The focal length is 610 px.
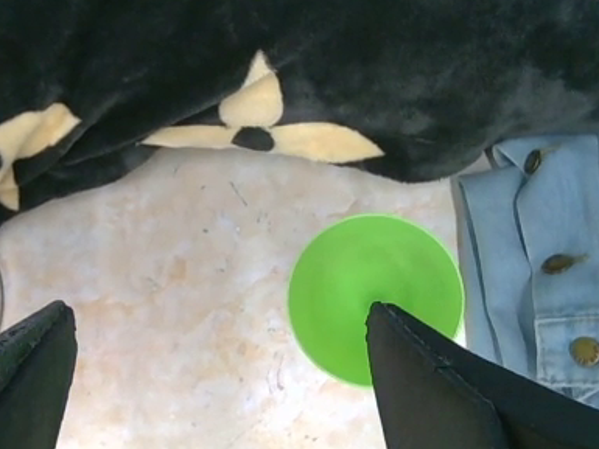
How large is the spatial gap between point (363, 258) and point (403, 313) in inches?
6.60

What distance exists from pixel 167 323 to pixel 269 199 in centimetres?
12.7

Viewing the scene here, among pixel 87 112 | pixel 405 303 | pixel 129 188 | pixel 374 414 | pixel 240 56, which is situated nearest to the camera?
pixel 405 303

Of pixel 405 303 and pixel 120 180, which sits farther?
pixel 120 180

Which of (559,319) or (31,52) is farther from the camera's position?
(559,319)

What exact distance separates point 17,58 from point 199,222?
0.19m

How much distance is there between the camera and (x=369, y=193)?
0.47 m

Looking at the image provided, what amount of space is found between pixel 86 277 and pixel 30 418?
39.9cm

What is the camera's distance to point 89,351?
47.7 centimetres

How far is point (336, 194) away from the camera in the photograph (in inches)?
18.67

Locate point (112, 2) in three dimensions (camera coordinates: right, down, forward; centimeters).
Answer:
(-10.5, -12.5, 33.4)

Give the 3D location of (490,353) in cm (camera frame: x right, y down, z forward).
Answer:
(12.8, 8.7, 42.4)

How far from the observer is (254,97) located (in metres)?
0.37

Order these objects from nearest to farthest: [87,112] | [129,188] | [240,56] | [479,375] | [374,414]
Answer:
[479,375], [240,56], [87,112], [374,414], [129,188]

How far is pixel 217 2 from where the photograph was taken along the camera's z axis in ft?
1.08

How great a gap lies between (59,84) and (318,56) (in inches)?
6.34

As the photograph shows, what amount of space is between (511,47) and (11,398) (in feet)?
1.04

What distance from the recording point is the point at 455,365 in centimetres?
10.4

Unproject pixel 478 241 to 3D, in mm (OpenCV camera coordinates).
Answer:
(122, 12, 431)

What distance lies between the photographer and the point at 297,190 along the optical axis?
1.570ft

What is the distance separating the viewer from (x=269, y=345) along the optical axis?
18.15 inches

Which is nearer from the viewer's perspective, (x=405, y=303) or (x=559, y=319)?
(x=405, y=303)

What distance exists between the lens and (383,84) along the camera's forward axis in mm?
361
